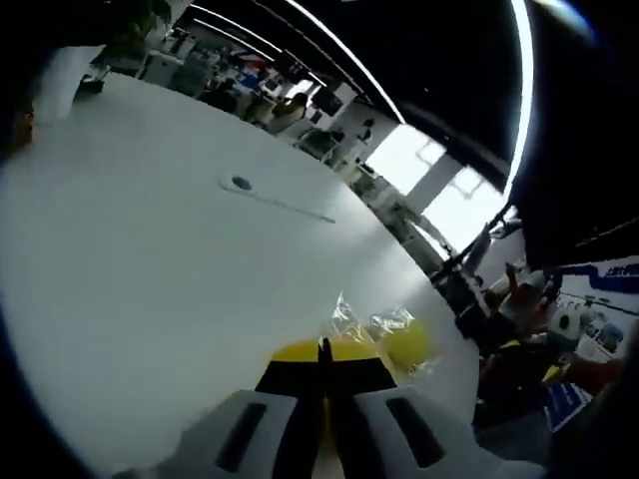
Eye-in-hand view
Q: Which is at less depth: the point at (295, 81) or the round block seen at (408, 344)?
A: The round block seen at (408, 344) is nearer.
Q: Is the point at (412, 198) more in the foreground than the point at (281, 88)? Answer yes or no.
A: No
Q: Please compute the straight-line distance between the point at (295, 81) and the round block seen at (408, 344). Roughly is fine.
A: Estimated: 3.6 m.
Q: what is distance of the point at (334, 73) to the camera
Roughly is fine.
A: 5.3 m, roughly.
